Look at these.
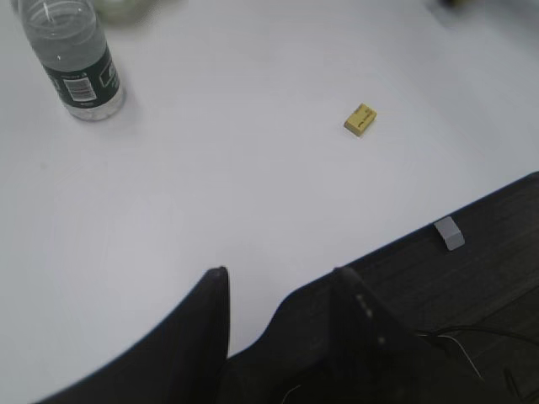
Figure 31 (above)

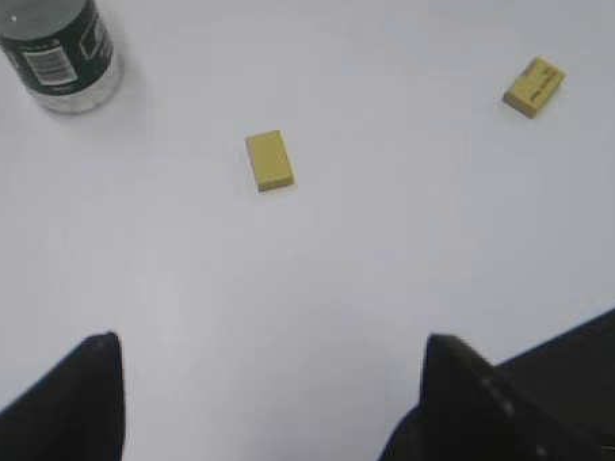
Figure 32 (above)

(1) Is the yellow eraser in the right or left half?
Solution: right
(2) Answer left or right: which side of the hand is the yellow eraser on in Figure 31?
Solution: right
